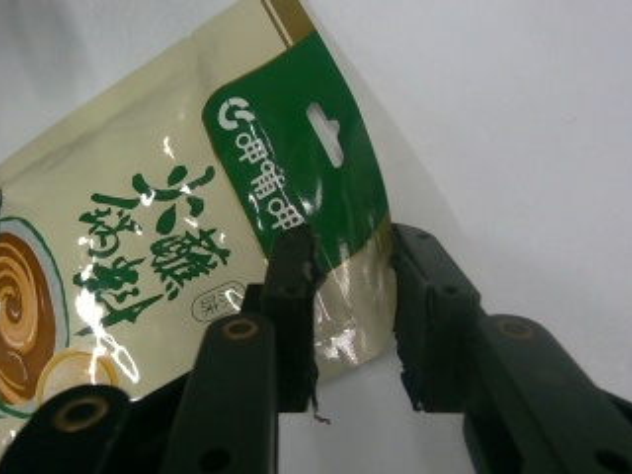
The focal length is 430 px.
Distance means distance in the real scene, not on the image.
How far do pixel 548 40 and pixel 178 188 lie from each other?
12.0 centimetres

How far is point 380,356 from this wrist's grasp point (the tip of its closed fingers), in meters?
0.029

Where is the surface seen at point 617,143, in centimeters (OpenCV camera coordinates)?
(8.1, -2.5, 11.5)

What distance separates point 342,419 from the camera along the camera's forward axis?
0.121m

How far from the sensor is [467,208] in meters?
0.122

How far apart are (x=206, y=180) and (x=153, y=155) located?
24 mm

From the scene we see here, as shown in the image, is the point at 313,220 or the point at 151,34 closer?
the point at 313,220

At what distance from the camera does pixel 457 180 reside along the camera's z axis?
0.124 m

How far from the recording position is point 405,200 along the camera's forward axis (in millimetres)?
127

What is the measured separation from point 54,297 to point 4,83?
0.105 m

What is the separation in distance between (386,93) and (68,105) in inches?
4.89

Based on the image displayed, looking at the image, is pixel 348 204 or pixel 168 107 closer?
pixel 348 204

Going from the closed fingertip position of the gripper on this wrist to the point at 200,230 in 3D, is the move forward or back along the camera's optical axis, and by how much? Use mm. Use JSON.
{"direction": "forward", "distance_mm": 21}

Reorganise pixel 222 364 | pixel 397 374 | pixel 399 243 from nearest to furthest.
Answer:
pixel 222 364 < pixel 399 243 < pixel 397 374

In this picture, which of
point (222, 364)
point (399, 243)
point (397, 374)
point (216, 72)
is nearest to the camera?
point (222, 364)

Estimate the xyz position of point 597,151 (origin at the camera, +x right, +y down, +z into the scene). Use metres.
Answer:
(0.076, -0.023, 0.116)

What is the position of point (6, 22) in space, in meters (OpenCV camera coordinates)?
(-0.134, -0.093, 0.185)

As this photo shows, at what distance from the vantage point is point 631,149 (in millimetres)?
114

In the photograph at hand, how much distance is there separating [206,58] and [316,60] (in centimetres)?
4.2

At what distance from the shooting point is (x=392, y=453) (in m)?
0.116

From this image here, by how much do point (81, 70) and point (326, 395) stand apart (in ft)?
0.507

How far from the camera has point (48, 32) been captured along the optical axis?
0.177 meters

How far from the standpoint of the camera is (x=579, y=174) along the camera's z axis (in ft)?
0.381

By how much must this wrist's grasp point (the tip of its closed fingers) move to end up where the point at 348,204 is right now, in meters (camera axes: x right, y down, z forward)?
(0.001, -0.018, 0.008)

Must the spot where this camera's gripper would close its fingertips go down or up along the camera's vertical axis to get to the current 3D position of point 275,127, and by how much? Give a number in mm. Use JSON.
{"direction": "up", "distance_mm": 43}

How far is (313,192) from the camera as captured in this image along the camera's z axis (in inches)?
4.93
